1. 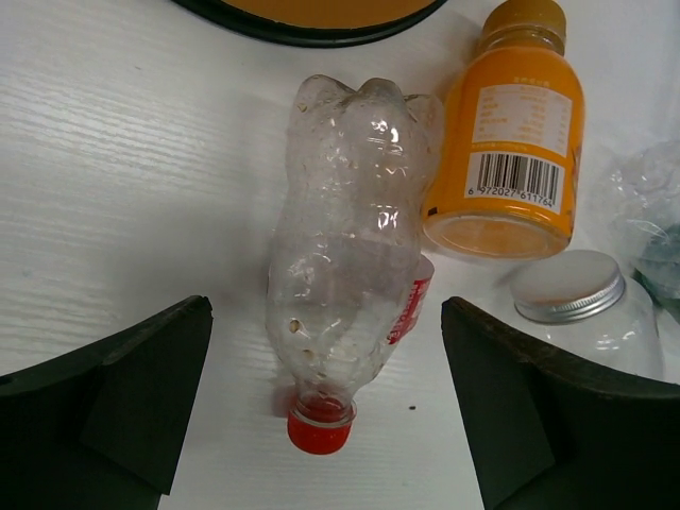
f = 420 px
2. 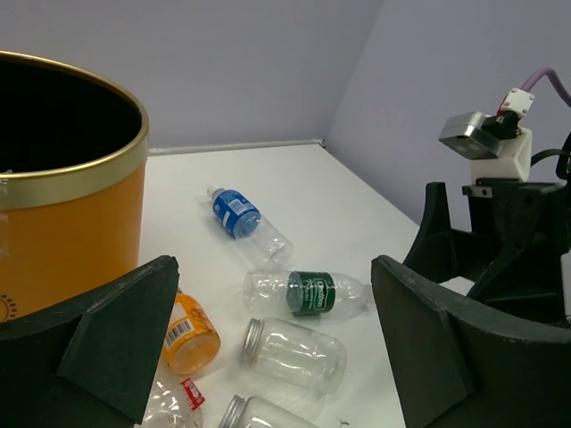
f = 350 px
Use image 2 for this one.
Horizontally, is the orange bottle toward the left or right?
left
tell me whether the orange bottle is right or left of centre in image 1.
right
